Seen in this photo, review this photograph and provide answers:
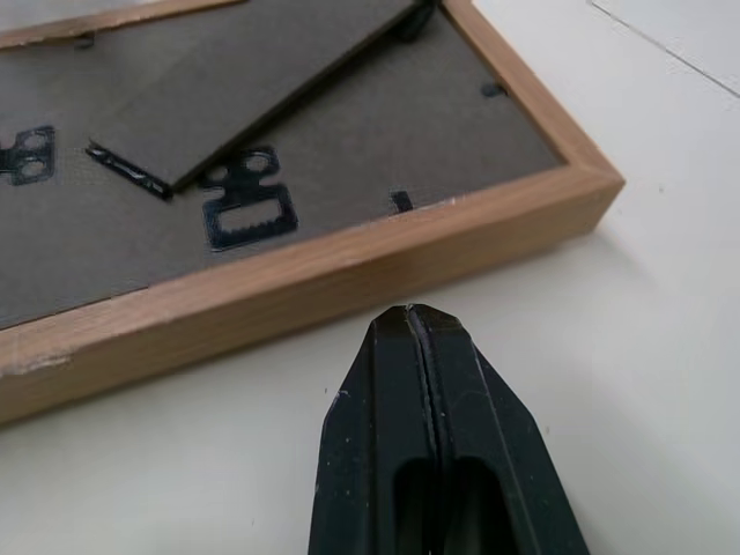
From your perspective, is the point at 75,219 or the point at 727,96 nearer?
the point at 75,219

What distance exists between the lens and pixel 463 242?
0.12 m

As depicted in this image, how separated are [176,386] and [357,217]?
2.48 inches

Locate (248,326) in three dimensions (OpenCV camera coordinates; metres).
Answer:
(-0.028, 0.012, 0.111)

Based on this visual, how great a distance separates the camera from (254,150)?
5.46 inches

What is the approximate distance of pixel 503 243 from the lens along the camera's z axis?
0.403 ft

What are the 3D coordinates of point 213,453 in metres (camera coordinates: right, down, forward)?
(-0.034, 0.041, 0.104)

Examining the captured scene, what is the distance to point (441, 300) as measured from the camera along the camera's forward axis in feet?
0.40

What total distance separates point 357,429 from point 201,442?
0.06 m

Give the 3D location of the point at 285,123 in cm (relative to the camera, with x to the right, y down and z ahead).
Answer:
(-2.4, -4.8, 14.3)

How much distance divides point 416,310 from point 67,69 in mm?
153

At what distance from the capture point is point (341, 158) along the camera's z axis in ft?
0.41

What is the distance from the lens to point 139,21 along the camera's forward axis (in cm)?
17.8

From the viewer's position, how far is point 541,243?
13.0cm

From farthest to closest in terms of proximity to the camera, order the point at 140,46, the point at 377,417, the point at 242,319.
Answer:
the point at 140,46
the point at 242,319
the point at 377,417

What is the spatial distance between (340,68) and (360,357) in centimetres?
11.4

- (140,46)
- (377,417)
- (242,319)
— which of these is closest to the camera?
(377,417)

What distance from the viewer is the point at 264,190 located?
0.13m

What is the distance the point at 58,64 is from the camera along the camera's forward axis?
6.08 inches

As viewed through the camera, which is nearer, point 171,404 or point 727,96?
point 171,404

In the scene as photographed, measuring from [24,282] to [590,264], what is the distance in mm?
148

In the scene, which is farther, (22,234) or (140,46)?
(140,46)

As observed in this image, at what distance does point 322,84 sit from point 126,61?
7.0cm
